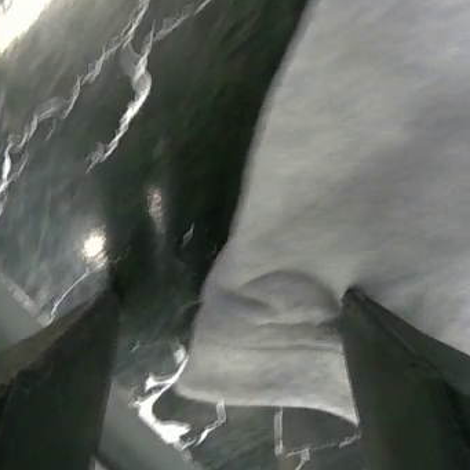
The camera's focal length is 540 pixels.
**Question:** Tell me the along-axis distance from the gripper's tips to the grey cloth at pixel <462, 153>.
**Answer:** about 22mm

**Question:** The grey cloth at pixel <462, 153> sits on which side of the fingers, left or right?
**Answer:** right

